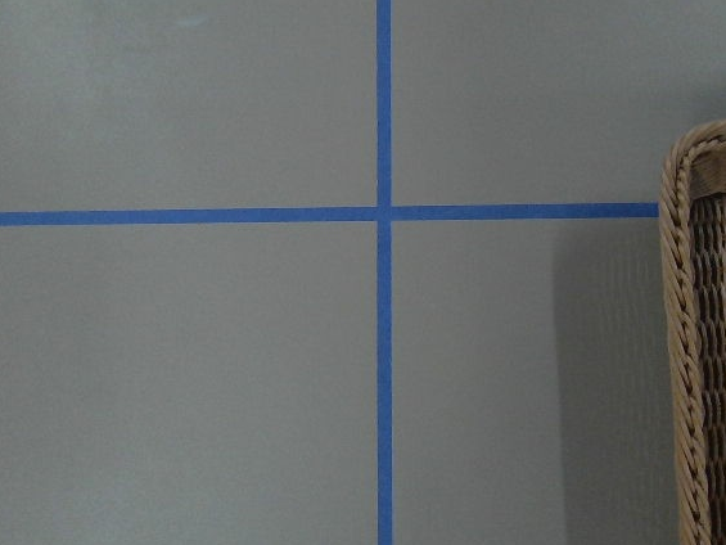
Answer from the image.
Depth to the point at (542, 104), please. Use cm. 40.4
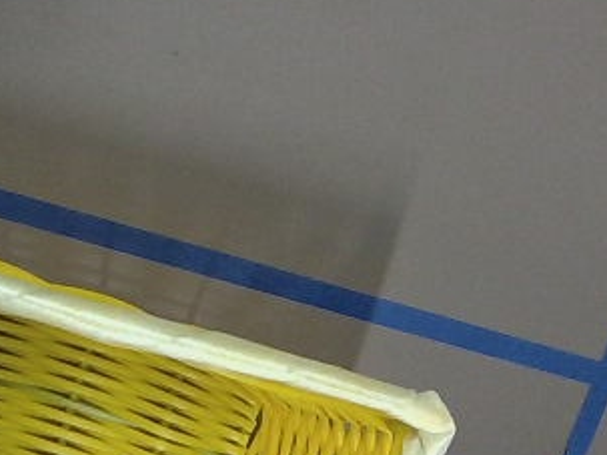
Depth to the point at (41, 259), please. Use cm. 31.8
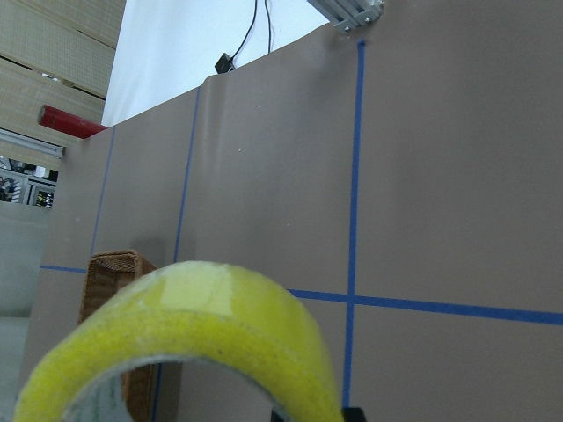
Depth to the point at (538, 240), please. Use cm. 36.6
